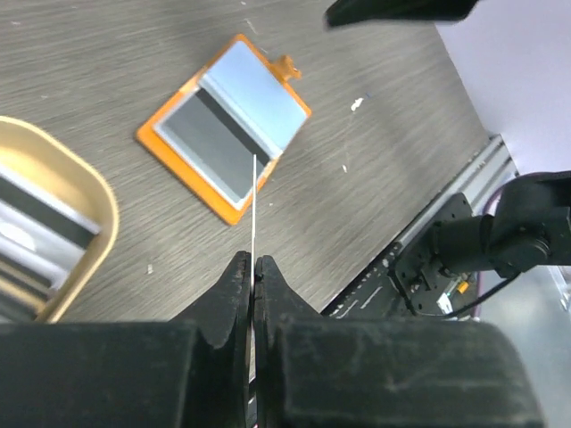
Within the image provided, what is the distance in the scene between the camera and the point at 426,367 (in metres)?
0.032

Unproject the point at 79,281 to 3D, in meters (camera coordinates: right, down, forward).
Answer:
(-0.114, 0.037, 0.205)

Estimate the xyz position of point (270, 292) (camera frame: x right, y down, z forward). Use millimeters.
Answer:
(-4, 20, 100)

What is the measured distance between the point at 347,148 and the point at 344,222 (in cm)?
8.5

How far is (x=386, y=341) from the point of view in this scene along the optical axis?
0.109 ft

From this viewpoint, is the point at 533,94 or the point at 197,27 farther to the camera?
the point at 533,94

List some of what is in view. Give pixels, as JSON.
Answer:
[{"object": "credit card", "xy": [252, 201]}]

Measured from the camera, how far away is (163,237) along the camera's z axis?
275mm

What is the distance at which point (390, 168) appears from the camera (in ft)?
1.524

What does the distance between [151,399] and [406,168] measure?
489 millimetres

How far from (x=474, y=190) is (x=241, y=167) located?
15.81 inches

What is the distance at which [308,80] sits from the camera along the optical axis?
0.410 metres

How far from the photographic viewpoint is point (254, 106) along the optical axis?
1.112ft

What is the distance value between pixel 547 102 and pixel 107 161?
0.641m

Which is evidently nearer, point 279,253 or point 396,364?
point 396,364

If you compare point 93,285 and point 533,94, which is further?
point 533,94

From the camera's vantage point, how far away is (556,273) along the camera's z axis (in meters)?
0.679

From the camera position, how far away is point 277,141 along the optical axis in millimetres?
347
